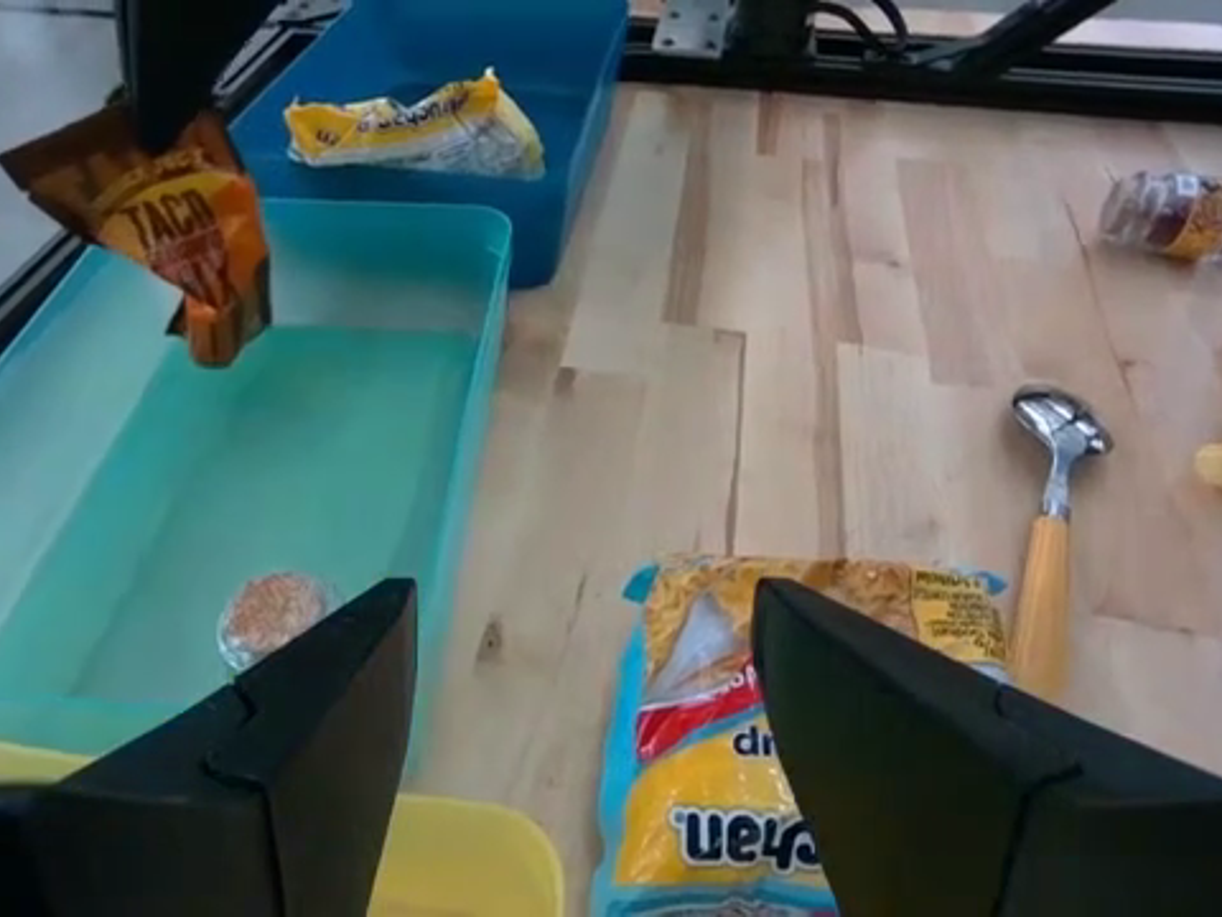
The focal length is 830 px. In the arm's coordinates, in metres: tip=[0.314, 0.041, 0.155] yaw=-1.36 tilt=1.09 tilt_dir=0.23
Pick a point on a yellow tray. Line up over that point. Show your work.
Yellow tray: at (472, 864)
Going straight down, the gripper lands at: (575, 877)
Error right in the picture: about -0.026 m
Error up in the picture: about 0.011 m
Picture right, in the arm's axes = (cos(yaw), sin(yaw)) = (cos(-1.36), sin(-1.36)) = (0.209, -0.978)
Picture up, in the arm's axes = (-sin(yaw), cos(yaw)) = (0.978, 0.209)
Move = error right * picture right + error up * picture up = -0.026 * (0.209, -0.978) + 0.011 * (0.978, 0.209) = (0.005, 0.028) m
Goal = tip + move = (0.314, 0.041) + (0.005, 0.028) = (0.319, 0.069) m
Distance to move = sqrt(0.005^2 + 0.028^2) = 0.028 m
Already lined up (within 0.02 m)? 0.028 >= 0.02, so no
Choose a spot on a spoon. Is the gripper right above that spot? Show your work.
Spoon: at (1055, 416)
Going straight down, the gripper lands at: (575, 877)
Error right in the picture: about 0.218 m
Error up in the picture: about 0.199 m
Picture right, in the arm's axes = (cos(yaw), sin(yaw)) = (cos(-1.36), sin(-1.36)) = (0.209, -0.978)
Picture up, in the arm's axes = (-sin(yaw), cos(yaw)) = (0.978, 0.209)
Move = error right * picture right + error up * picture up = 0.218 * (0.209, -0.978) + 0.199 * (0.978, 0.209) = (0.240, -0.172) m
Goal = tip + move = (0.314, 0.041) + (0.240, -0.172) = (0.554, -0.131) m
Distance to move = sqrt(0.240^2 + (-0.172)^2) = 0.295 m
Lined up (within 0.02 m)? 0.295 >= 0.02, so no
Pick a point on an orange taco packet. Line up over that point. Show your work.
Orange taco packet: at (166, 207)
Going straight down, the gripper lands at: (575, 877)
Error right in the picture: about -0.152 m
Error up in the picture: about 0.235 m
Picture right, in the arm's axes = (cos(yaw), sin(yaw)) = (cos(-1.36), sin(-1.36)) = (0.209, -0.978)
Picture up, in the arm's axes = (-sin(yaw), cos(yaw)) = (0.978, 0.209)
Move = error right * picture right + error up * picture up = -0.152 * (0.209, -0.978) + 0.235 * (0.978, 0.209) = (0.198, 0.198) m
Goal = tip + move = (0.314, 0.041) + (0.198, 0.198) = (0.512, 0.239) m
Distance to move = sqrt(0.198^2 + 0.198^2) = 0.280 m
Already lined up (within 0.02 m)? 0.280 >= 0.02, so no
